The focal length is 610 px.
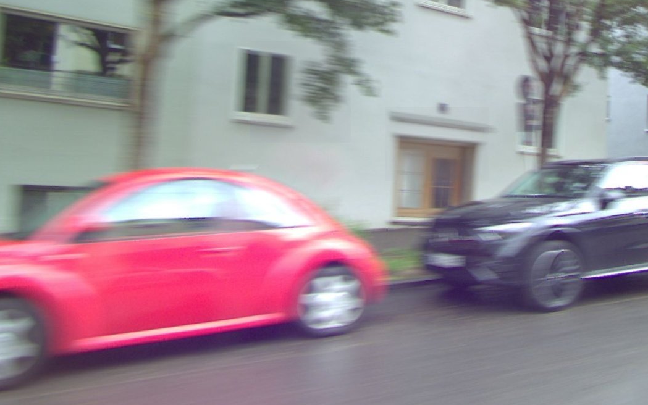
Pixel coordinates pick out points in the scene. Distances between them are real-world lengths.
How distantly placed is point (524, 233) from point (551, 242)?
44 centimetres

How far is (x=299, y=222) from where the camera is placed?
560 centimetres

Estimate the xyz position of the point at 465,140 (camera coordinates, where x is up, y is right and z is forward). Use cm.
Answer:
(139, 334, 1398)

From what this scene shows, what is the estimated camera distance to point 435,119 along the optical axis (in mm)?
13581

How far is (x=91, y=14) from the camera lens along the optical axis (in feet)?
34.7

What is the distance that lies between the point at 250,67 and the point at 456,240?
1152 cm

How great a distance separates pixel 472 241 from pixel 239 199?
253 cm

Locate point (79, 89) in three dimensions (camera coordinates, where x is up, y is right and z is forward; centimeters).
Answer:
(184, -402, 1071)

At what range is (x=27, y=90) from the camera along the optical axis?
1041cm

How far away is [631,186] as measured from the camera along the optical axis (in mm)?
7441

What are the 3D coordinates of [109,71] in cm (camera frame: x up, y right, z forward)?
(249, -414, 1245)

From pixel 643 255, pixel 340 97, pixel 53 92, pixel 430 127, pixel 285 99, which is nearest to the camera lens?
pixel 643 255

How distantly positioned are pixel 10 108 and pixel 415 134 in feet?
25.5

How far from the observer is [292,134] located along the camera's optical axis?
39.8 ft

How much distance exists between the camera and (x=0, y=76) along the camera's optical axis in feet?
34.1

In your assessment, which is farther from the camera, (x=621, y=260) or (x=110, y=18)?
(x=110, y=18)

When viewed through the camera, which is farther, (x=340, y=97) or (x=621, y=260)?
(x=340, y=97)

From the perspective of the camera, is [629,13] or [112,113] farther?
[629,13]

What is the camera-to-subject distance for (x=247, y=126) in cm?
1176

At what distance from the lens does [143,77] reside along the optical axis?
7397 mm

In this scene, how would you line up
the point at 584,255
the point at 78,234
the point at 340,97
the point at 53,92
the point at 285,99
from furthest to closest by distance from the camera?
the point at 285,99
the point at 340,97
the point at 53,92
the point at 584,255
the point at 78,234

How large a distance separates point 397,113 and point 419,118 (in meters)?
0.85

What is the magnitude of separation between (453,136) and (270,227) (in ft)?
31.3
